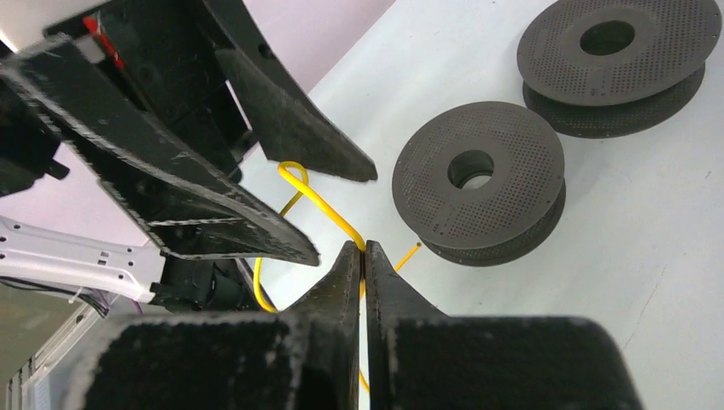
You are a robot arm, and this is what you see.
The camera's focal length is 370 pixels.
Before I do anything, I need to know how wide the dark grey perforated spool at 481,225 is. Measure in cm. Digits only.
19.3
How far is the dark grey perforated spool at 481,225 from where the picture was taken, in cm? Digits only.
39.6
